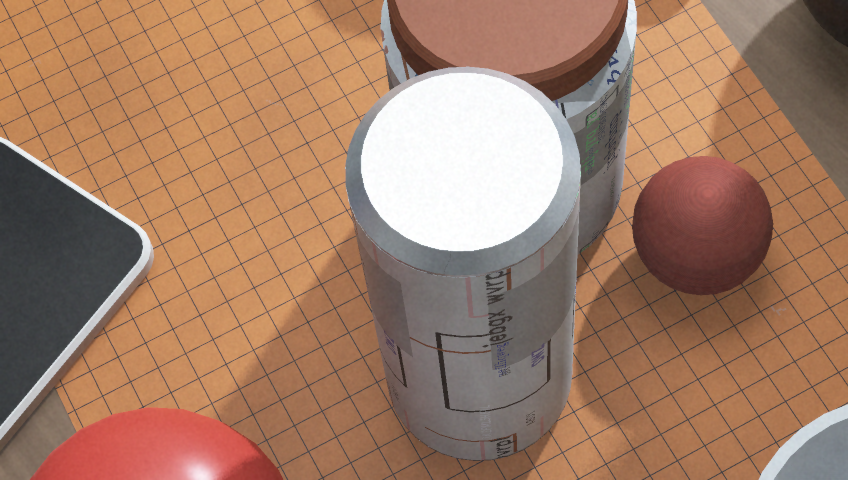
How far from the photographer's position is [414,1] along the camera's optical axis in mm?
453

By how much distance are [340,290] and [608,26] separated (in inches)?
5.37

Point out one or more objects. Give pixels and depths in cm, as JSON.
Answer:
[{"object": "ball", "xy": [702, 225], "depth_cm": 50.4}]

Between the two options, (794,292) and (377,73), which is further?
(377,73)

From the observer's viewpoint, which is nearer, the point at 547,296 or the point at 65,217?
the point at 547,296

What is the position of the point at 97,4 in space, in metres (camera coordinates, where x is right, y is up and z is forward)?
(-0.106, 0.076, 0.592)

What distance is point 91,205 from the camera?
0.552 metres

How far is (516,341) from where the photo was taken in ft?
1.448

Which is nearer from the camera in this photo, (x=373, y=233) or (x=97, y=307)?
(x=373, y=233)

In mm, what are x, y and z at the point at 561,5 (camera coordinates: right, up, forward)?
(34, 58, 450)

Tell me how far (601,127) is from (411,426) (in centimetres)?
10.1

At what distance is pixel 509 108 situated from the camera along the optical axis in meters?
0.414

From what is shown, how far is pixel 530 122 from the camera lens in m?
0.412

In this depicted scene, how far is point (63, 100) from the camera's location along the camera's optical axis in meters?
0.578

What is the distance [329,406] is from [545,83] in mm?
132

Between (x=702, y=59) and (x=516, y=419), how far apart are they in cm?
14.6

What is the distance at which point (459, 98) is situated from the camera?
0.415 meters

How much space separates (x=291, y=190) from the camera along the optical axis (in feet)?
1.835
